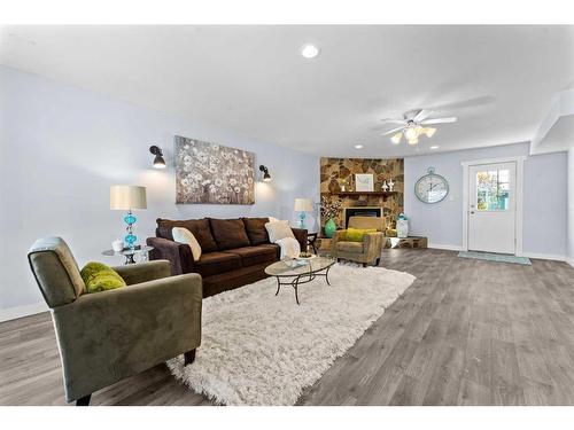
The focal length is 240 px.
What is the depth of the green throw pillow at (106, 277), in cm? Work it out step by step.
Edges: (82, 279), (124, 279)
True size ≈ 24.4 cm
Size in pixels = 124 − 82 = 42 px
Distance = focal length × true size / size in pixels = 240 × 24.4 / 42 = 139.4 cm
